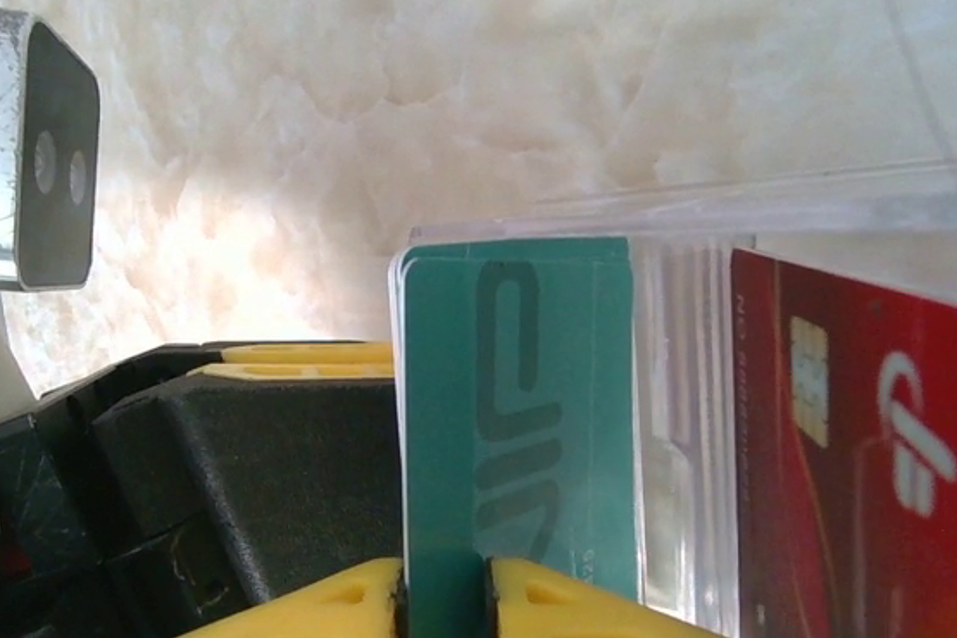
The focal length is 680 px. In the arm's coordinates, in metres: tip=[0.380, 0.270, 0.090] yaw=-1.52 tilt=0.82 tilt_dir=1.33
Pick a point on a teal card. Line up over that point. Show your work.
Teal card: pixel (523, 416)
Going straight down, the gripper lands at: (449, 593)
Gap right in the picture: about 0.000 m
Gap up in the picture: about 0.022 m
Picture right, in the arm's axes = (cos(yaw), sin(yaw)) = (cos(-1.52), sin(-1.52)) = (0.051, -0.999)
Picture up, in the arm's axes = (-sin(yaw), cos(yaw)) = (0.999, 0.051)
Move = gap right * picture right + gap up * picture up = 0.000 * (0.051, -0.999) + 0.022 * (0.999, 0.051) = (0.022, 0.001) m
Target = tip + move = (0.380, 0.270) + (0.022, 0.001) = (0.402, 0.271) m
Length of the move = sqrt(0.022^2 + 0.001^2) = 0.022 m
Lined up before moving (within 0.02 m)? 0.022 >= 0.02, so no
